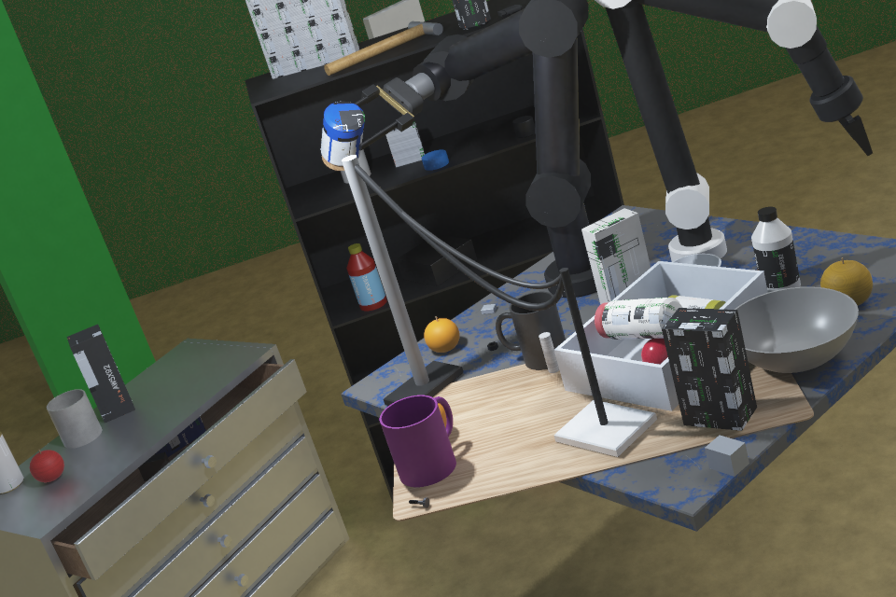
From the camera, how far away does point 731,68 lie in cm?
528.8

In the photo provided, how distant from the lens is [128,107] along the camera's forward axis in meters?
4.852

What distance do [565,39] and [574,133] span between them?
0.596 feet

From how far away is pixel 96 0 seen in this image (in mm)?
4686

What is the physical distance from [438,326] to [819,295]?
0.647 metres

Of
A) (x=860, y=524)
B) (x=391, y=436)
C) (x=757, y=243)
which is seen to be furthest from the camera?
(x=860, y=524)

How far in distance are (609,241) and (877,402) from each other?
1289mm

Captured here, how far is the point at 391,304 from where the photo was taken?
204.1 centimetres

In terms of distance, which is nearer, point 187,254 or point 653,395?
point 653,395

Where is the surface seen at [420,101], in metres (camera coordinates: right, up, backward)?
(-0.052, 0.371, -2.368)

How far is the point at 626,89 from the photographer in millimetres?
5229

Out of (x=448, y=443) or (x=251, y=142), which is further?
(x=251, y=142)

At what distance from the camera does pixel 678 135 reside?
2.171m

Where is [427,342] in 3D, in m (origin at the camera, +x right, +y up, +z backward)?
(-0.037, -0.078, -2.212)

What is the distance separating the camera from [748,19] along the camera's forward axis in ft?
6.685

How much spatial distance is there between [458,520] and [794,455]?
82.1cm

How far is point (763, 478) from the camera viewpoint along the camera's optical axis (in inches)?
115.01
